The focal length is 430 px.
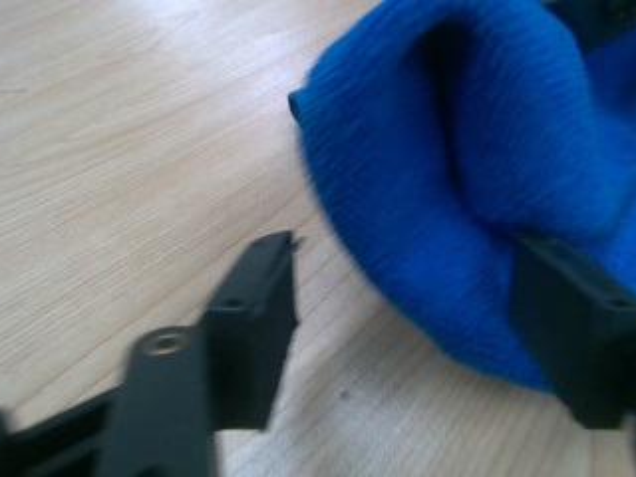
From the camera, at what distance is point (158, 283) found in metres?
0.15

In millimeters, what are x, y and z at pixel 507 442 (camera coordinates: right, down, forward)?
(52, 56, 113)

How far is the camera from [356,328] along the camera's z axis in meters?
0.14

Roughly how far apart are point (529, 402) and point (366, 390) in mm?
47

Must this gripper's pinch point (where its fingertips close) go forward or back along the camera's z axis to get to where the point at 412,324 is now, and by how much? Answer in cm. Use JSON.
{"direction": "forward", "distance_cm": 2.3}

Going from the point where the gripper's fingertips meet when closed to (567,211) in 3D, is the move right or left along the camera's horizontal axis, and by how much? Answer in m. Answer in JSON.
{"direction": "right", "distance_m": 0.031}

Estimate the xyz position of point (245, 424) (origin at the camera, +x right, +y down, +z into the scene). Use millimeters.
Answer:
(-12, 32, 76)

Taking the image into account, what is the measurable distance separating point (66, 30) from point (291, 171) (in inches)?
6.93

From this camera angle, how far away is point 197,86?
0.22 m

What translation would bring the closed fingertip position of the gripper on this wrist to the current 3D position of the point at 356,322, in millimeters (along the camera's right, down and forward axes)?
(-8, 20, 26)

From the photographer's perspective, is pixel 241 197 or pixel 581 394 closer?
pixel 581 394

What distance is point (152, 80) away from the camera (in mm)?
222

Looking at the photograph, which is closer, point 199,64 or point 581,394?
point 581,394

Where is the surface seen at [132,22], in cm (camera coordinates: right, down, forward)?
(-10.5, -12.3, 25.5)

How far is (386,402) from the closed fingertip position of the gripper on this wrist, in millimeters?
41

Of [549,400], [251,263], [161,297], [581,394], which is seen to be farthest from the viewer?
[161,297]

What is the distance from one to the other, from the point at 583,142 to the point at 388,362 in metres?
0.08

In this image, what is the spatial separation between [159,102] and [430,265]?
162 millimetres

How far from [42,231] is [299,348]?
0.365 ft

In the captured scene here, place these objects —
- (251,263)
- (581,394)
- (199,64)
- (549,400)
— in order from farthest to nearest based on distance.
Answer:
(199,64) → (549,400) → (251,263) → (581,394)

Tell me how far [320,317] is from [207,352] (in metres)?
0.07

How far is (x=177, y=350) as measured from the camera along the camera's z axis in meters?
0.07

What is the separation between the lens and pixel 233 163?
184 millimetres

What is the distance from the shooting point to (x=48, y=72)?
23.3cm

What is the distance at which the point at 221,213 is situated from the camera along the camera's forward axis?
169 millimetres

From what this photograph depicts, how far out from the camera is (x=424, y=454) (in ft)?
0.38

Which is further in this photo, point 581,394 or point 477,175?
point 477,175
